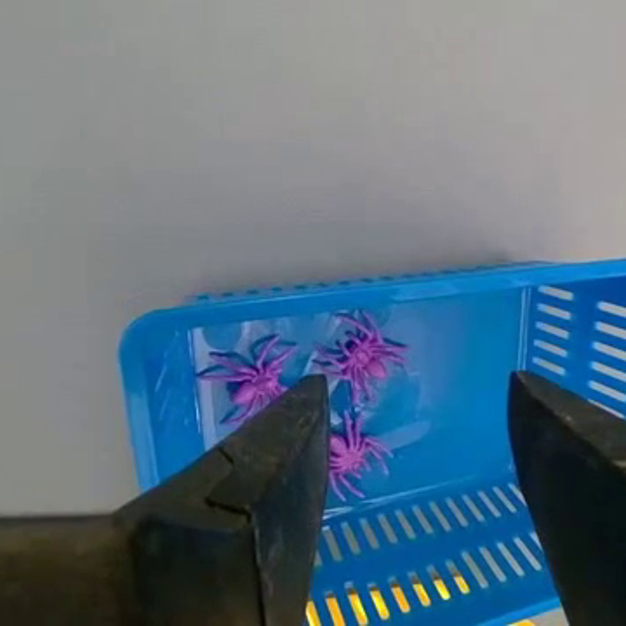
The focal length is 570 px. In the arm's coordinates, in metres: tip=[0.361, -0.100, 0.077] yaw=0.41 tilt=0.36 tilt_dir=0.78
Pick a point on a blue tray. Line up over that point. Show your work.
Blue tray: pixel (609, 339)
Going straight down, the gripper lands at: (311, 314)
Offset right in the picture: about 0.090 m
Offset up in the picture: about -0.008 m
Picture right, in the arm's axes = (cos(yaw), sin(yaw)) = (cos(0.41), sin(0.41)) = (0.917, 0.399)
Picture up, in the arm's axes = (-sin(yaw), cos(yaw)) = (-0.399, 0.917)
Move = offset right * picture right + offset up * picture up = 0.090 * (0.917, 0.399) + (-0.008) * (-0.399, 0.917) = (0.086, 0.029) m
New position = tip + move = (0.361, -0.100) + (0.086, 0.029) = (0.447, -0.071) m
Length of the move = sqrt(0.086^2 + 0.029^2) = 0.091 m
Lined up before the move (within 0.02 m)? 0.091 >= 0.02, so no
